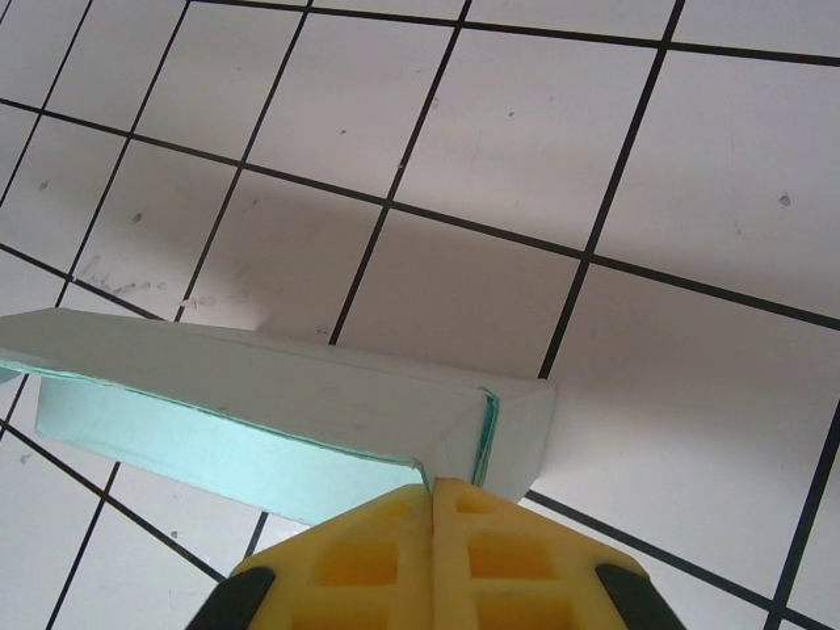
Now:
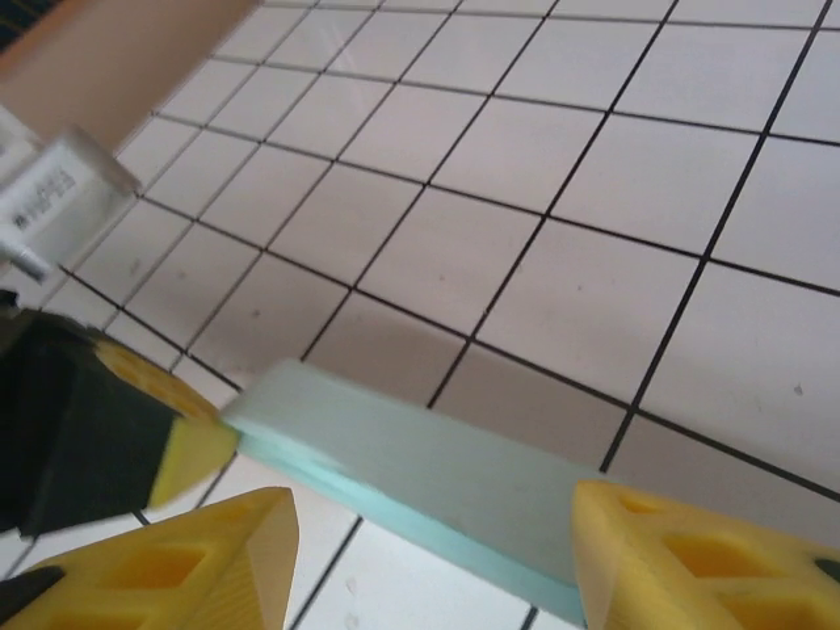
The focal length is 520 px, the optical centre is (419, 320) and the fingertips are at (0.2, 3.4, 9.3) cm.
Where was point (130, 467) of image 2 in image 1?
out of view
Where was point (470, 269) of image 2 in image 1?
[376, 113]
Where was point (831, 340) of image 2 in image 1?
[826, 127]
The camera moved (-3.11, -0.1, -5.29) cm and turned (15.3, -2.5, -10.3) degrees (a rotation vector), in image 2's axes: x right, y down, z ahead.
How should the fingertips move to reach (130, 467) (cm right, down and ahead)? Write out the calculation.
Same point in image 1: out of view, so can't triangulate
Depth by eye ≈ 17.1 cm
Right of the camera = (x - centre x) · depth / focal length = (130 - 419) · 17.1 / 520 = -9.5 cm
Down from the camera = (y - centre y) · depth / focal length = (467 - 320) · 17.1 / 520 = 4.8 cm
Offset = (right, down, depth) - fingertips = (-9.5, 4.8, 17.1) - (0.2, 3.4, 9.3) = (-9.7, 1.4, 7.8) cm
Would the fingertips close on that exact spot? no
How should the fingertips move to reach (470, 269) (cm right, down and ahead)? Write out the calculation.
Same point in image 1: (376, 113)
Lens distortion: small
Corrected for the turn = (376, 113) rotated by (-15.3, 2.5, 10.3) degrees = (424, 259)
Shift in x = 424 - 470 = -46 px
Pixels from centre = 424 - 419 = 5 px
Depth = (focal length · move right - pixels from centre · move ahead) / shift = (520 · (-3.11) - 5 · (-5.29)) / (-46) = (-1617.2 - (-26.45)) / (-46) = -1590.75 / (-46) = 34.6 cm
Right of the camera = (x - centre x) · depth / focal length = (470 - 419) · 34.6 / 520 = 3.4 cm
Down from the camera = (y - centre y) · depth / focal length = (269 - 320) · 34.6 / 520 = -3.4 cm
Offset = (right, down, depth) - fingertips = (3.4, -3.4, 34.6) - (0.2, 3.4, 9.3) = (3.2, -6.8, 25.3) cm
Would the fingertips close on that exact spot? no
